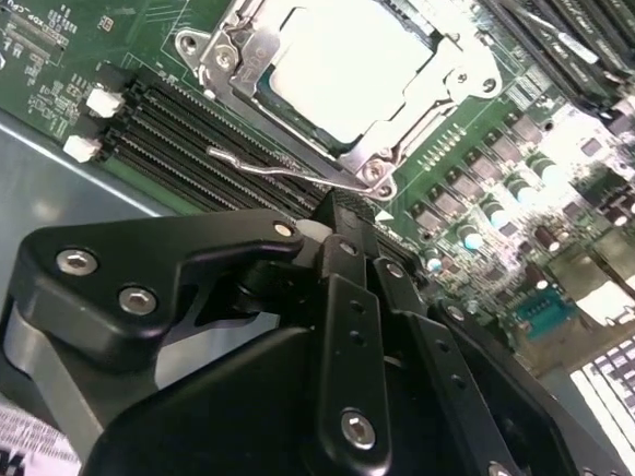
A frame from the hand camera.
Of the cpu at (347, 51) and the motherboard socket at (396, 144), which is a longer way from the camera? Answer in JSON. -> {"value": "motherboard socket"}
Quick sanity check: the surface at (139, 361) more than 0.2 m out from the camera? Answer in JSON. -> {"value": false}
